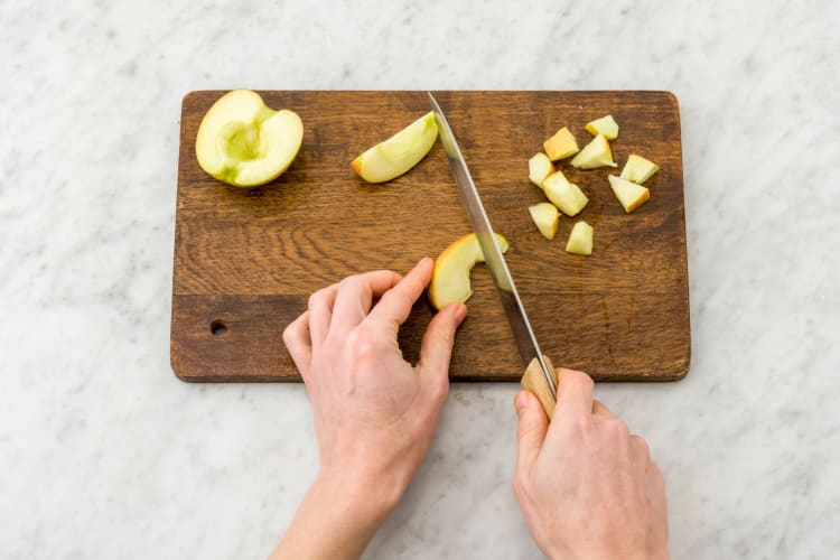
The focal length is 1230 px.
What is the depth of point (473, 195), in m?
0.85
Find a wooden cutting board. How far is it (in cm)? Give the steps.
Location: (418, 221)
Edges: (176, 239), (682, 234)
Apparent size = √((682 − 176)² + (239 − 234)²) = 506 px
Real size ≈ 36.0 cm
Distance from the camera = focal length × real size ÷ apparent size = 1230 × 36.0 ÷ 506 = 87.5 cm
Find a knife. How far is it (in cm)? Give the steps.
Location: (498, 271)
Edges: (429, 92), (552, 412)
Apparent size = √((552 − 429)² + (412 − 92)²) = 343 px
Real size ≈ 23.4 cm
Distance from the camera = focal length × real size ÷ apparent size = 1230 × 23.4 ÷ 343 = 83.9 cm
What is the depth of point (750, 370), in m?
0.89
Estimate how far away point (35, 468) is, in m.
0.88
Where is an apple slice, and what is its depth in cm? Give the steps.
Location: (246, 140)
Edges: (195, 141), (302, 137)
Apparent size = √((302 − 195)² + (141 − 137)²) = 107 px
Real size ≈ 7.6 cm
Distance from the camera = focal length × real size ÷ apparent size = 1230 × 7.6 ÷ 107 = 87.4 cm
